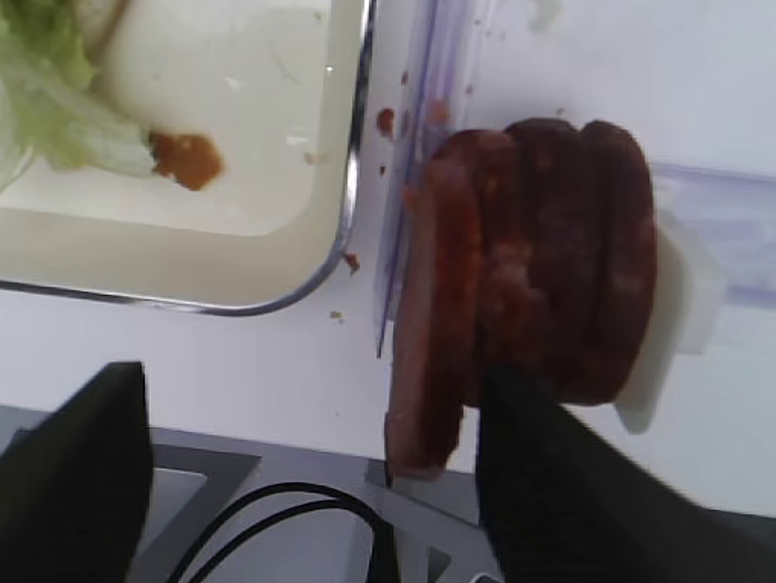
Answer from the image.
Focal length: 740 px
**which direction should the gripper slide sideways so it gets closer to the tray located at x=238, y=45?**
left

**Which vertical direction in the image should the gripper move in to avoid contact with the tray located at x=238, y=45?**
down

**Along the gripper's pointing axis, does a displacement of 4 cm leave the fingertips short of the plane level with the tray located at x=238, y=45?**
yes

